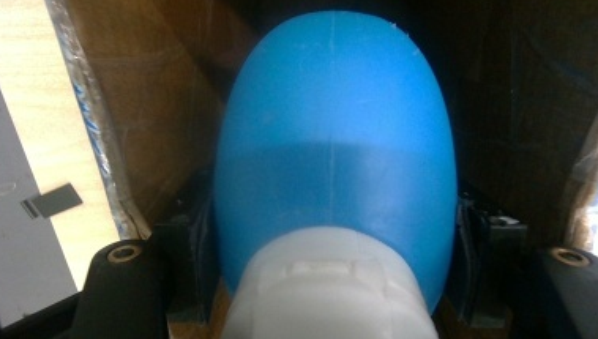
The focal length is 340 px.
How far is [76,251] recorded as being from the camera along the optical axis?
12.41 inches

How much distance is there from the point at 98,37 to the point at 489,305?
10.4 cm

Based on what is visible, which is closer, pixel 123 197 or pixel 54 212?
pixel 123 197

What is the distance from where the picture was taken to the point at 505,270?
77 millimetres

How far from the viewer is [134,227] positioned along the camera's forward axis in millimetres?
67

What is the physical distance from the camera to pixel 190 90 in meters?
0.109

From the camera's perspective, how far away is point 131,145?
0.079 meters

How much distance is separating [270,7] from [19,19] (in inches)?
7.23

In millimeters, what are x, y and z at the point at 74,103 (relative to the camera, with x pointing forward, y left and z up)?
(254, 172, 51)

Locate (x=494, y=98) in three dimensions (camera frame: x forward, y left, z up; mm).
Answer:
(102, -57, 21)

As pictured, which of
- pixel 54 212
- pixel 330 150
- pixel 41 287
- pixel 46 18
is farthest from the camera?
pixel 41 287

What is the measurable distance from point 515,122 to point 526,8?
28mm

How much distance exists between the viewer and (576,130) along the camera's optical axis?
6.9 cm

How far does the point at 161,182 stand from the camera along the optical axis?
76mm

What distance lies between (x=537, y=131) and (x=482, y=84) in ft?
0.111

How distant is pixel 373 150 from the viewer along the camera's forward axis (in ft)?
0.238

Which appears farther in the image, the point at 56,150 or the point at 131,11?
the point at 56,150

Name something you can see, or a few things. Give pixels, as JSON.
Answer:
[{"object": "ribbed white cap", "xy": [330, 306]}]
